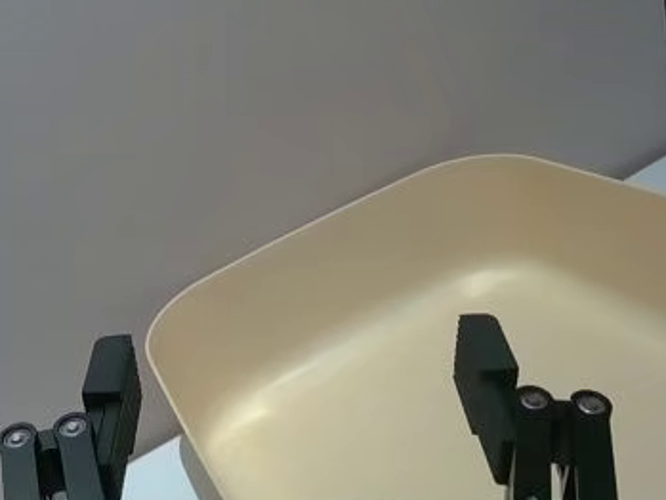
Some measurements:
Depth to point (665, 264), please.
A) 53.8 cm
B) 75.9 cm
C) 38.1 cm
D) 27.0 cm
C
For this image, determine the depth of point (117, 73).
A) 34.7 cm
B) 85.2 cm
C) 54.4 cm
A
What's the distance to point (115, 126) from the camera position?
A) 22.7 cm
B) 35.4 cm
B
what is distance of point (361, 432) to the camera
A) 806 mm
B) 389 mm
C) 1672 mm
B
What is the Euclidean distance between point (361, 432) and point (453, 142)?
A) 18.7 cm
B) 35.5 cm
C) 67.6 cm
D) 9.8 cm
A
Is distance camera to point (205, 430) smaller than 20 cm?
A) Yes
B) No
B
